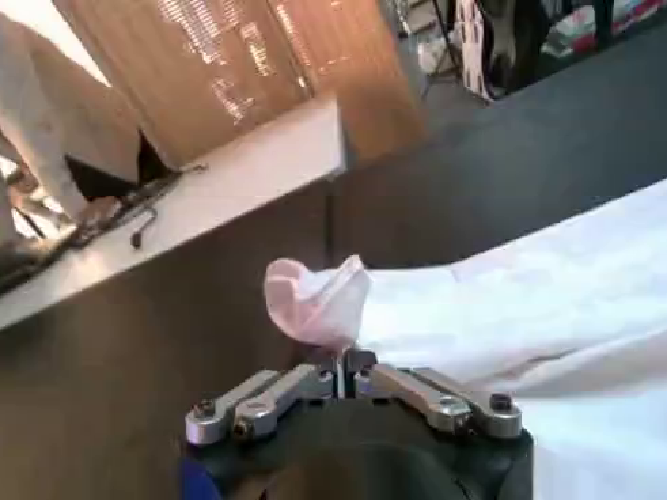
Operator: Depth reading at the spot at pixel 40,360? I need it in inches. Number only.
Robot: 21.9
Operator: For the spot at pixel 133,397 and the spot at pixel 127,22, whose distance to the camera is larger?
Robot: spot at pixel 127,22
Operator: What distance is the spot at pixel 652,258 from the camera at? I need it in inches. Number only.
Robot: 9.9
Operator: Which is at less depth: the spot at pixel 457,186 or the spot at pixel 0,262?
Robot: spot at pixel 457,186
Operator: Report the depth value at the spot at pixel 578,469. I need it in inches. Number only.
Robot: 7.2
Operator: How far are the spot at pixel 457,186 and the spot at pixel 652,258 from each other? I need it in inches. Number only.
Robot: 7.6
Operator: how far is it the spot at pixel 40,360 to the spot at pixel 0,262
I need it in inches. Number only.
Robot: 20.3
